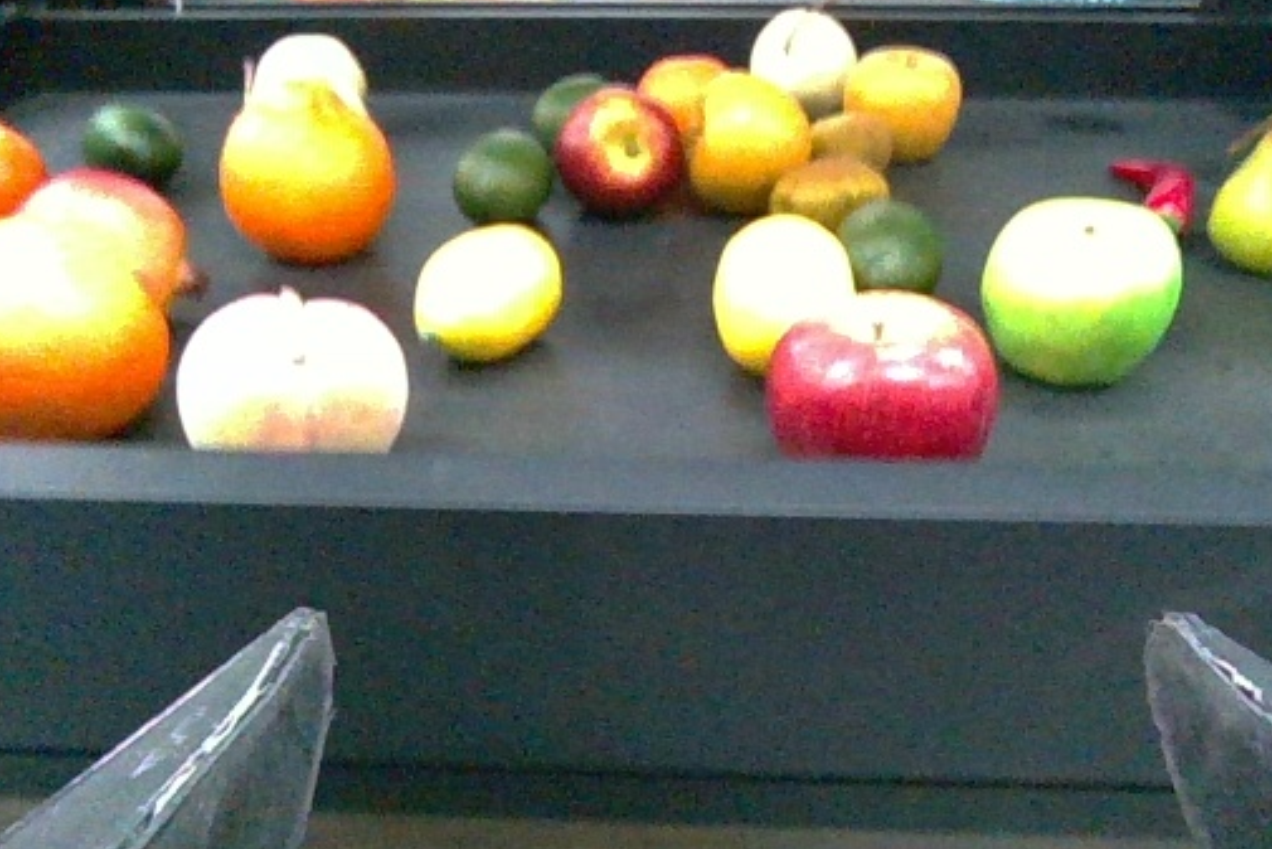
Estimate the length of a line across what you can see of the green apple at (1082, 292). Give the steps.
Real size ≈ 8.5 cm
Edge pixels: (981, 292), (1182, 292)
Size in pixels = 1182 - 981 = 201 px
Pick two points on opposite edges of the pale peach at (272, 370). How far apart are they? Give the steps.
Real size ≈ 8.1 cm
Edge pixels: (177, 370), (406, 370)
Size in pixels = 406 - 177 = 229 px
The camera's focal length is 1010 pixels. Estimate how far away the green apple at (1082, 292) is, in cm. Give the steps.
Distance = focal length · real size / size in pixels = 1010 · 8.5 / 201 = 42.7 cm
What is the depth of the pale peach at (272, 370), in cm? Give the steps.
Distance = focal length · real size / size in pixels = 1010 · 8.1 / 229 = 35.7 cm
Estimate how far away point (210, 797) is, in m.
0.076
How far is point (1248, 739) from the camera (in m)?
0.084
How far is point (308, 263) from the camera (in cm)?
58.5
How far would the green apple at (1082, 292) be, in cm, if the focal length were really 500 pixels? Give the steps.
Distance = focal length · real size / size in pixels = 500 · 8.5 / 201 = 21.1 cm
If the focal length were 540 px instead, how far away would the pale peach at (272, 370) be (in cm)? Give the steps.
Distance = focal length · real size / size in pixels = 540 · 8.1 / 229 = 19.1 cm
